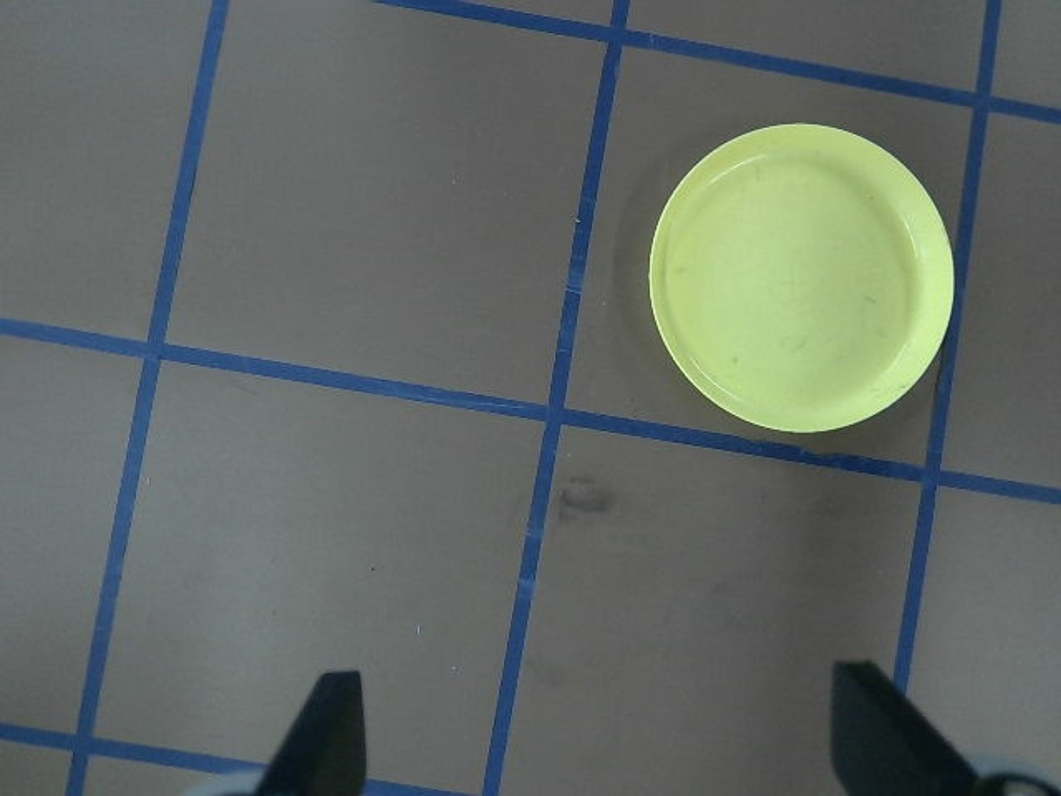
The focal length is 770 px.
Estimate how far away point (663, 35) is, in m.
0.475
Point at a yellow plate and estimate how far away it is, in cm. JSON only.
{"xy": [801, 272], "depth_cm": 47.2}
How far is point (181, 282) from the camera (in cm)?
46.2
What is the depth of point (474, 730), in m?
0.461
